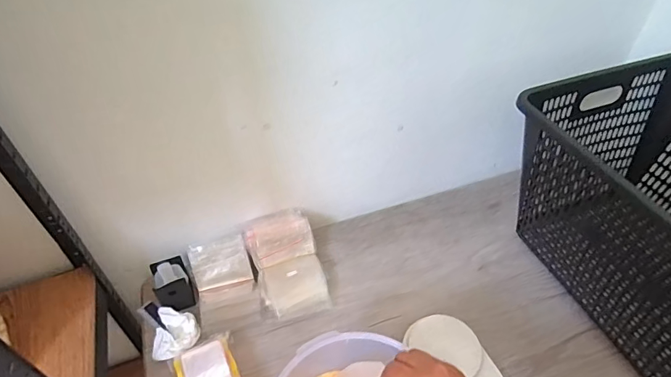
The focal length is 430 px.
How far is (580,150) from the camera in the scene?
59.1 cm

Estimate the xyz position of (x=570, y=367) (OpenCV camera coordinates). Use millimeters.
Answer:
(374, 285, 681)

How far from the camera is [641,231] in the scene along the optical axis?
1.863ft

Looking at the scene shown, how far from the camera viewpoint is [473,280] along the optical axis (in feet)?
2.605

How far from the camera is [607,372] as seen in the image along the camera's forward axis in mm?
676

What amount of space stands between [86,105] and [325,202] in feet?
1.528

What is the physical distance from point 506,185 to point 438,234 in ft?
0.712

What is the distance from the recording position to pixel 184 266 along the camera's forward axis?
78.0 cm

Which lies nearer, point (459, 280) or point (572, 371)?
point (572, 371)

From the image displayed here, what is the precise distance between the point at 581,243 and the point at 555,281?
145 mm

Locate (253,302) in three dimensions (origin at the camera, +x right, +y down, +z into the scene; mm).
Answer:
(-144, 201, 752)

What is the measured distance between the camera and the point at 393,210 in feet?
3.079

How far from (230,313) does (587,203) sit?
0.596m

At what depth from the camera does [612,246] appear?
0.622 metres

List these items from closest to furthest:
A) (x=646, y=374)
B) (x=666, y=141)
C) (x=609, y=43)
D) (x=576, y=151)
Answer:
1. (x=576, y=151)
2. (x=646, y=374)
3. (x=666, y=141)
4. (x=609, y=43)

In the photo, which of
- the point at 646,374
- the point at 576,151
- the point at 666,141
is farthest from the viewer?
the point at 666,141

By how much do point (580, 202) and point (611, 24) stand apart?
48.2 cm

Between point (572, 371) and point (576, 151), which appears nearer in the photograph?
point (576, 151)

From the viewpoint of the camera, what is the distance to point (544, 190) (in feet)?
2.359

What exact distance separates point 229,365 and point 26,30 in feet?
1.876

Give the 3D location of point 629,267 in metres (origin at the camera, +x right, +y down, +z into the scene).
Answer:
(0.417, 0.112, 0.605)

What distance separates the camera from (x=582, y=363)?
68.5 cm

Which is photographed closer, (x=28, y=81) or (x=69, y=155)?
(x=28, y=81)
